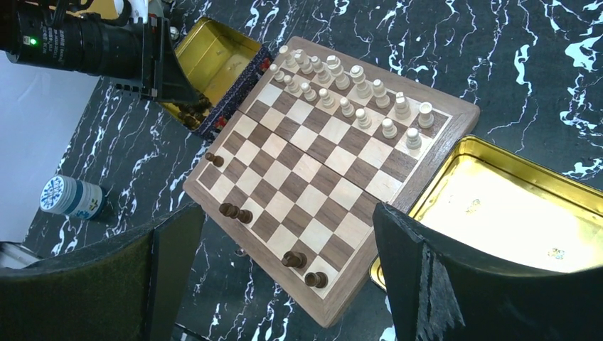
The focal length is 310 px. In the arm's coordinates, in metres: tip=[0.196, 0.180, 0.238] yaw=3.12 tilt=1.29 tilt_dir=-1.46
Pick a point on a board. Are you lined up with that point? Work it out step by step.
Board: at (311, 168)
Spot straight below the gripper: (378, 259)
Offset right in the image ~ -0.066 m
Offset up in the image ~ 0.110 m
Image right, in the arm's axes = (cos(yaw), sin(yaw)) = (cos(3.12), sin(3.12)) = (-1.000, 0.022)
Image up, in the arm's axes = (-sin(yaw), cos(yaw)) = (-0.022, -1.000)
Move = offset right * image right + offset up * image up = -0.066 * (-1.000, 0.022) + 0.110 * (-0.022, -1.000) = (0.064, -0.111) m
New position = tip + move = (0.196, 0.180) + (0.064, -0.111) = (0.260, 0.069) m
Length of the move = sqrt(0.064**2 + (-0.111)**2) = 0.128 m
Lined up (within 0.02 m)? 0.128 >= 0.02, so no
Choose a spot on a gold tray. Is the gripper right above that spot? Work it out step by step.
Gold tray: at (497, 202)
Spot straight below the gripper: (378, 259)
Offset right in the image ~ 0.124 m
Offset up in the image ~ 0.048 m
Image right, in the arm's axes = (cos(yaw), sin(yaw)) = (cos(3.12), sin(3.12)) = (-1.000, 0.022)
Image up, in the arm's axes = (-sin(yaw), cos(yaw)) = (-0.022, -1.000)
Move = offset right * image right + offset up * image up = 0.124 * (-1.000, 0.022) + 0.048 * (-0.022, -1.000) = (-0.125, -0.045) m
New position = tip + move = (0.196, 0.180) + (-0.125, -0.045) = (0.071, 0.135) m
Length of the move = sqrt((-0.125)**2 + (-0.045)**2) = 0.133 m
Lined up (within 0.02 m)? 0.133 >= 0.02, so no
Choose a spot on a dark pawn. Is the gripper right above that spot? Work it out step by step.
Dark pawn: at (317, 280)
Spot straight below the gripper: (378, 259)
Offset right in the image ~ -0.056 m
Offset up in the image ~ -0.022 m
Image right, in the arm's axes = (cos(yaw), sin(yaw)) = (cos(3.12), sin(3.12)) = (-1.000, 0.022)
Image up, in the arm's axes = (-sin(yaw), cos(yaw)) = (-0.022, -1.000)
Move = offset right * image right + offset up * image up = -0.056 * (-1.000, 0.022) + (-0.022) * (-0.022, -1.000) = (0.056, 0.021) m
New position = tip + move = (0.196, 0.180) + (0.056, 0.021) = (0.252, 0.201) m
Length of the move = sqrt(0.056**2 + 0.021**2) = 0.060 m
Lined up (within 0.02 m)? 0.060 >= 0.02, so no
